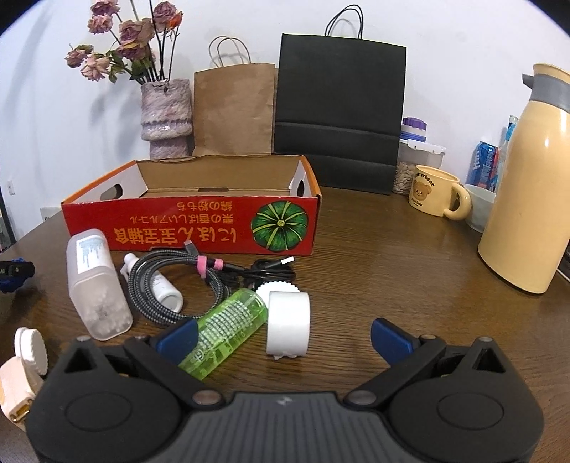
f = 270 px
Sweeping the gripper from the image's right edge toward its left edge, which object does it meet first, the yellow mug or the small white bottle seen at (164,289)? the yellow mug
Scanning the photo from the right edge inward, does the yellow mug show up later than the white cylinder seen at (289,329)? no
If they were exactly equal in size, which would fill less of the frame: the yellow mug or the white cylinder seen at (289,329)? the yellow mug
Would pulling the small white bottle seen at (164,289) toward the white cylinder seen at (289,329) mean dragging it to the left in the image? no
